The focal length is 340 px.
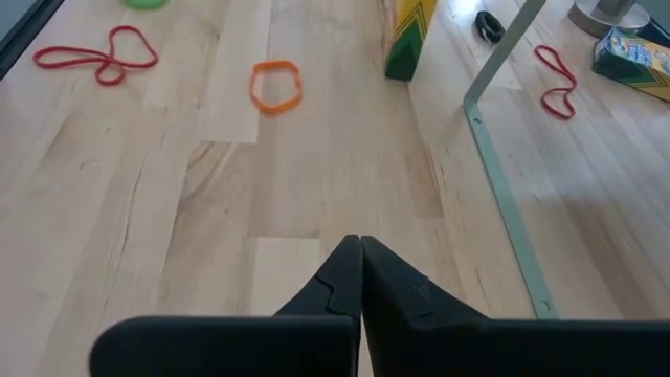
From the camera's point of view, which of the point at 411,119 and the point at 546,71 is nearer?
the point at 411,119

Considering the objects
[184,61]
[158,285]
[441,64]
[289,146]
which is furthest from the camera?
[441,64]

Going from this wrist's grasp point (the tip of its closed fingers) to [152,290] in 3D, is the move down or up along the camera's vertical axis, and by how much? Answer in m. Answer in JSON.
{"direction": "down", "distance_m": 0.037}

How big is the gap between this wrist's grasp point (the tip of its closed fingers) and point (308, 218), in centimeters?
12.3

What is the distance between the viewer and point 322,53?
0.341 m

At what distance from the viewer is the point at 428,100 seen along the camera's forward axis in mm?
326

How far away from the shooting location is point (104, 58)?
28.4 cm

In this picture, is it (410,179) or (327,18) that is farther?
(327,18)

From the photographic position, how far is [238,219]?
8.71 inches

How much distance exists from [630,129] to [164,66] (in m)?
0.467

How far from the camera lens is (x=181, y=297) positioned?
18.8 cm

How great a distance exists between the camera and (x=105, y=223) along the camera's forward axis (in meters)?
0.205

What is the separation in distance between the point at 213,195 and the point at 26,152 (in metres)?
0.127

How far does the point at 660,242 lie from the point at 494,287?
16.4 centimetres

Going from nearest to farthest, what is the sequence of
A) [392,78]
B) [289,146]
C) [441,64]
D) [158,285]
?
[158,285] → [289,146] → [392,78] → [441,64]

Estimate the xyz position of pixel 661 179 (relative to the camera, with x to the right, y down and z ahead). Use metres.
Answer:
(0.309, -0.010, 0.315)

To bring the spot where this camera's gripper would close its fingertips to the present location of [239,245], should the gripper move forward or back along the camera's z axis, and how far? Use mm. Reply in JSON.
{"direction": "forward", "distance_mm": 102}

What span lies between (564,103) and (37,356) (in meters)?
0.475

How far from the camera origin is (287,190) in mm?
240

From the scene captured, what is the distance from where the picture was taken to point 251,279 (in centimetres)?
20.0

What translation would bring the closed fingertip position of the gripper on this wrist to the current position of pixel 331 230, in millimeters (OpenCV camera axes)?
(-11, 9, 118)

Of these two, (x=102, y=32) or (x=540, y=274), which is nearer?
(x=540, y=274)

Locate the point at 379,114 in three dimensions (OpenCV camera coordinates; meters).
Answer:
(0.043, -0.067, 0.302)

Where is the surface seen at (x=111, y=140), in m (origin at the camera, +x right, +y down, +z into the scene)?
(-0.157, -0.035, 0.240)

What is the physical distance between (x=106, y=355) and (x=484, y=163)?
0.982ft

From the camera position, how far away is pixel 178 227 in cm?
21.1

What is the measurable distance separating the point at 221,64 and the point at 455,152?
0.730 feet
